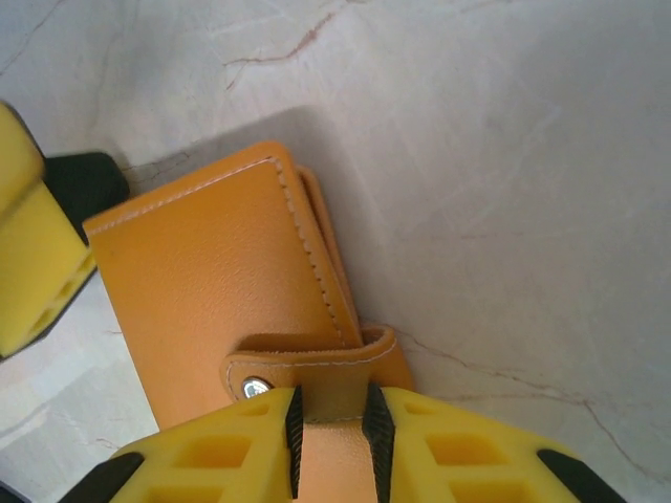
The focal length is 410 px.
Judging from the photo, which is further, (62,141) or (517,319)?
(62,141)

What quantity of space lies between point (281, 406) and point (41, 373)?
19.6 cm

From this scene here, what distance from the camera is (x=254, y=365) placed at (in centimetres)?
9.3

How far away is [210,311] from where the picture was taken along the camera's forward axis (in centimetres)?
9.7

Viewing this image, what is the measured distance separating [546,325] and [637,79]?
0.043 meters

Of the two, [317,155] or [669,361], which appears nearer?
[669,361]

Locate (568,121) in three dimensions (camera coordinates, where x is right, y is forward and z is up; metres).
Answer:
(0.038, 0.065, 0.021)

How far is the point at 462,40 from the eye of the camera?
69mm

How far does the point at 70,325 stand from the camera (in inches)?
6.93

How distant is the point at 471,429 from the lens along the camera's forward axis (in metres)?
0.070

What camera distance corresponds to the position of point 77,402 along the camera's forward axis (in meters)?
0.200

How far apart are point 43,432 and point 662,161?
304 mm

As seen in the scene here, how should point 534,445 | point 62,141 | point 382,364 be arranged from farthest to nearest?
point 62,141 → point 382,364 → point 534,445

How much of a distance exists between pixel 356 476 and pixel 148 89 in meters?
0.111

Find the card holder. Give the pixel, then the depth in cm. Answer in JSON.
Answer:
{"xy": [220, 283], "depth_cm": 9.3}

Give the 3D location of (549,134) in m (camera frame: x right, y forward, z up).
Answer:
(0.036, 0.067, 0.019)

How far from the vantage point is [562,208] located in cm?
6.9

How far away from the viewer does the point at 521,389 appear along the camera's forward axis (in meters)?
0.084
